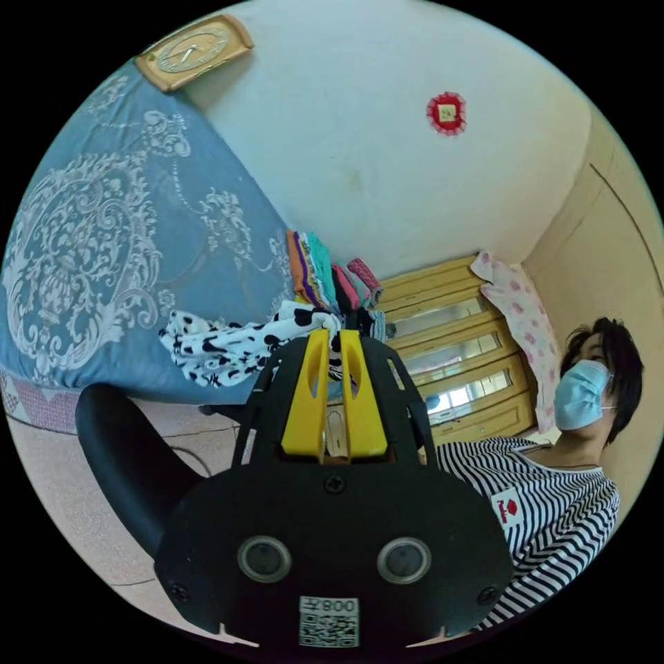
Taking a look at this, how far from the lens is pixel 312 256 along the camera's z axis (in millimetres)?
1385

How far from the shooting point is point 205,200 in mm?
595

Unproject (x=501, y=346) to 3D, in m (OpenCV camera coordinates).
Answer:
(2.183, 0.117, 1.940)

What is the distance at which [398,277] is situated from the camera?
8.546ft

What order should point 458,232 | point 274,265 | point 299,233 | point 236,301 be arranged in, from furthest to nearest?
1. point 458,232
2. point 299,233
3. point 274,265
4. point 236,301

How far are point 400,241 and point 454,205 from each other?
2.434 feet

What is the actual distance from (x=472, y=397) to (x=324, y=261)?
2279mm

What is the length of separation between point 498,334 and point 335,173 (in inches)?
101.70

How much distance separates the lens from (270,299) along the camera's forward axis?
997mm

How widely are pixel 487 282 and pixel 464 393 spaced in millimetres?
1527

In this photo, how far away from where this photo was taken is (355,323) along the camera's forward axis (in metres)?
1.842

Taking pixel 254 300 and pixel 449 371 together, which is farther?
pixel 449 371

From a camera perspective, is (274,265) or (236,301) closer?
(236,301)

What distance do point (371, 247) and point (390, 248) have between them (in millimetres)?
264

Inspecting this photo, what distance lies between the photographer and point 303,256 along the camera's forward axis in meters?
1.365

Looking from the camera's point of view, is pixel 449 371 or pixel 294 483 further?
pixel 449 371

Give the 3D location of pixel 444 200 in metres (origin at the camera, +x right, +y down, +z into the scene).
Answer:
(1.096, -1.337, 1.441)

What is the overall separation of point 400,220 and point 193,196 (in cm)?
182.4

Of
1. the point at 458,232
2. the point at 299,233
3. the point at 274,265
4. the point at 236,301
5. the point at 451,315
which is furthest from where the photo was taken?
the point at 451,315

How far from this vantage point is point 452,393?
206.1cm

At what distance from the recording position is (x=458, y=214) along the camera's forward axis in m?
1.600

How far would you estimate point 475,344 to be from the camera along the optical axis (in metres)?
2.081

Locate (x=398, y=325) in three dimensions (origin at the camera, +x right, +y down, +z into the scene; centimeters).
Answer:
(88.4, -15.8, 251.8)
